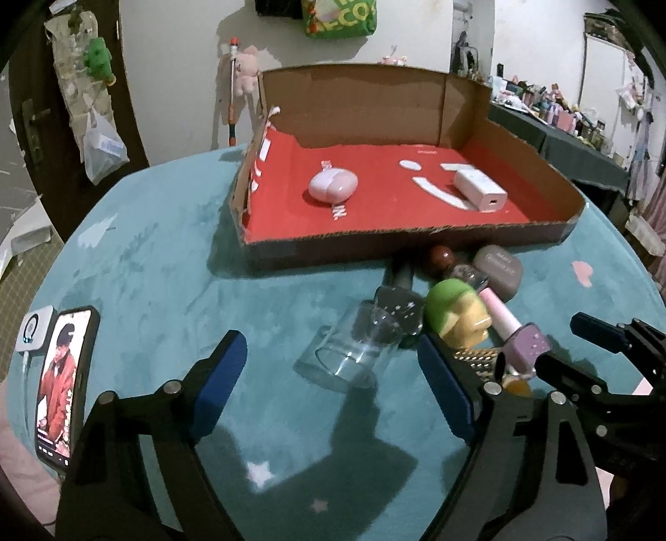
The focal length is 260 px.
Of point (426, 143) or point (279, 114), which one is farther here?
point (426, 143)

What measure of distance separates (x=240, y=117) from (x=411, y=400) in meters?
1.36

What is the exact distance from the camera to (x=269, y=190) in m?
0.25

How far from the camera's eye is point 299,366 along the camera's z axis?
15.1 cm

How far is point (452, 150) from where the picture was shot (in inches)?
15.35

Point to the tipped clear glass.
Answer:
(354,350)

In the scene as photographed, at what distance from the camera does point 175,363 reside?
148 millimetres

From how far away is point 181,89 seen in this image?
0.93 m

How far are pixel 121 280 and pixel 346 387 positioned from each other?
0.24 metres

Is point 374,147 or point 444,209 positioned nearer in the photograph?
point 444,209

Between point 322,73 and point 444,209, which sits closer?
point 444,209

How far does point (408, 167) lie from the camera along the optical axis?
33.1cm

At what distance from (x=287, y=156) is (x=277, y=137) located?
0.05 metres

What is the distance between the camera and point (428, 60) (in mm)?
965

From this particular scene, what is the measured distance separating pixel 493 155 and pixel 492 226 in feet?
0.82

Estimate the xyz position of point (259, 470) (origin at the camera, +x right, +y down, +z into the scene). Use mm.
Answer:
(-39, 113, 104)

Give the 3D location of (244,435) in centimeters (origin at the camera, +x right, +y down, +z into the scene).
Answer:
(-5.0, 9.8, 11.9)

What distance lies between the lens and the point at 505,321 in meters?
0.15
